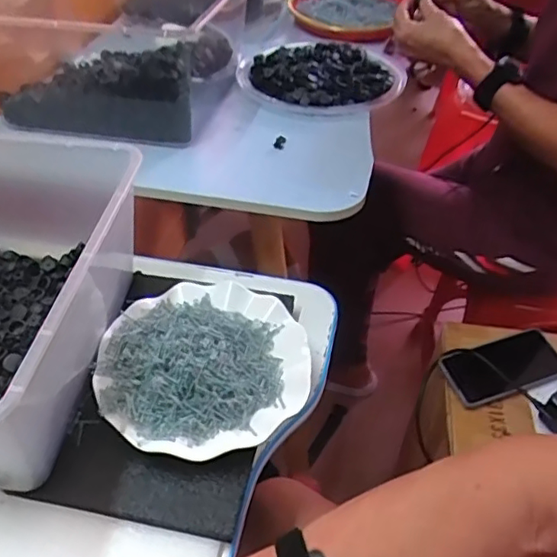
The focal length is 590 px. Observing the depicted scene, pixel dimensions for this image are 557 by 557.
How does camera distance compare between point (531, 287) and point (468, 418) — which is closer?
point (468, 418)

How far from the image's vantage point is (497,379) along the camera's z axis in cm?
76.9

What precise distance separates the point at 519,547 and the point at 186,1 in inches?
39.48

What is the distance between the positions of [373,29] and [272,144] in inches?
15.99

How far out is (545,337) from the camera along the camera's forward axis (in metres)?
0.830

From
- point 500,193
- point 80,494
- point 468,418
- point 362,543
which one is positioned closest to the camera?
point 362,543

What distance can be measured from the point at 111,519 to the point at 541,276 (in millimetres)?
692

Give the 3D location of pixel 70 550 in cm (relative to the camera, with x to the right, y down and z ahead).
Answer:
(-15.3, 20.0, 43.1)

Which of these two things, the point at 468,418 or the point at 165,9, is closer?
the point at 468,418

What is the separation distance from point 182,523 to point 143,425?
8.1 centimetres

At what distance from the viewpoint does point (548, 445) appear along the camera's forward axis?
1.224 ft

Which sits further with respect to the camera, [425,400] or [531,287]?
[531,287]

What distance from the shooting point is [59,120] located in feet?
2.385

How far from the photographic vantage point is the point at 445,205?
93.5 centimetres

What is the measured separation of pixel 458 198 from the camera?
3.052 feet

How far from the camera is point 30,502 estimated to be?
1.490 ft

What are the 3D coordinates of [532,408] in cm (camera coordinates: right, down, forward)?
(31.7, 16.2, 73.2)

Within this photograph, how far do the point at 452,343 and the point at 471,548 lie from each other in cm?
49.1

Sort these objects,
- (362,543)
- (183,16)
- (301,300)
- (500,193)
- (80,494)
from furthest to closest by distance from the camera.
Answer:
1. (183,16)
2. (500,193)
3. (301,300)
4. (80,494)
5. (362,543)

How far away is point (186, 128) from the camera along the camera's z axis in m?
0.715

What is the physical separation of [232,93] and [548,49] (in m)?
0.414

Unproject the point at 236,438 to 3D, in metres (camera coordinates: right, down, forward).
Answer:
(-0.034, 0.127, 0.466)

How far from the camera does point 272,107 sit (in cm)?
80.1
